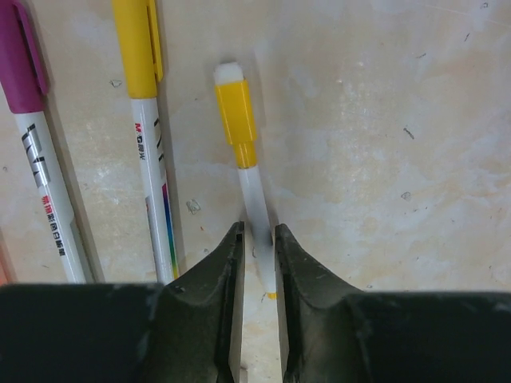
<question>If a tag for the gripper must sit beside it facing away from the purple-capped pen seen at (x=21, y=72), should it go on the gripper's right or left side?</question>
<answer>right</answer>
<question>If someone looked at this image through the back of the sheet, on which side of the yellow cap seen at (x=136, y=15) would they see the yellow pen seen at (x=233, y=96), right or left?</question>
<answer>left</answer>
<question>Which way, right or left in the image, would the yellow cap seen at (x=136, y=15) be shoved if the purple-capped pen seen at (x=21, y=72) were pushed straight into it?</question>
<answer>right</answer>
